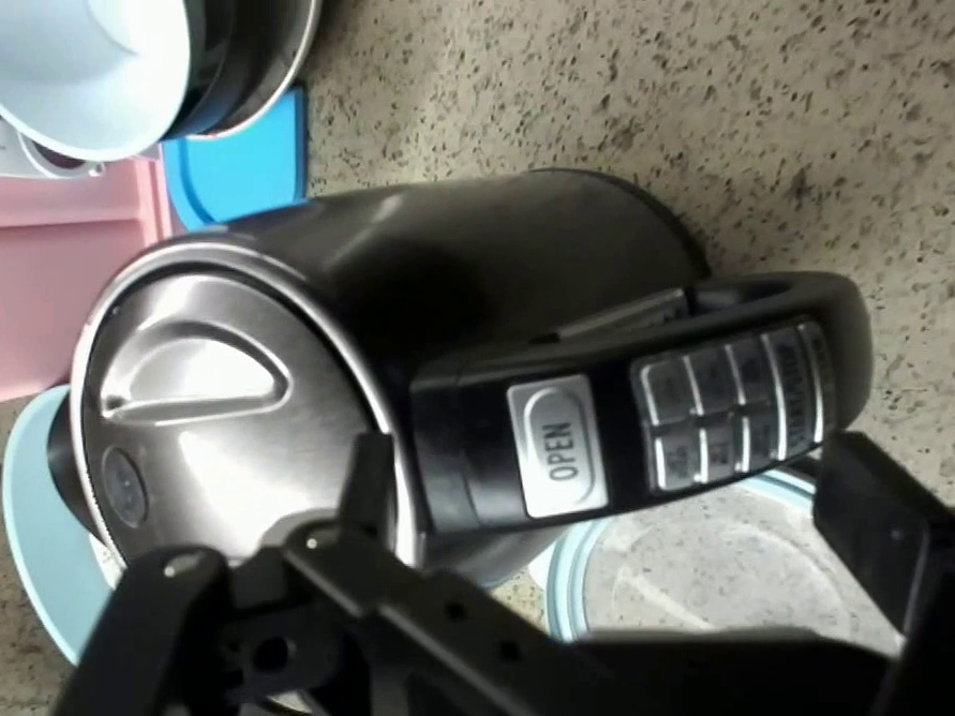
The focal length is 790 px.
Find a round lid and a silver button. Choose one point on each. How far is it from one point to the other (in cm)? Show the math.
Round lid: pixel (224, 416), depth ~ 19.0 cm
Silver button: pixel (676, 446), depth ~ 16.6 cm
Offset across the image ~ 10.3 cm
Depth offset = 19.0 - 16.6 = 2.4 cm
Distance = sqrt(offset across the image**2 + depth offset**2) = sqrt(10.3**2 + 2.4**2) = 10.6 cm
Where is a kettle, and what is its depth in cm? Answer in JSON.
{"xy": [486, 317], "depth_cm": 20.4}
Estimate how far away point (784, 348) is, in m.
0.172
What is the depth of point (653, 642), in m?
0.097
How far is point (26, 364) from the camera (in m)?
0.455
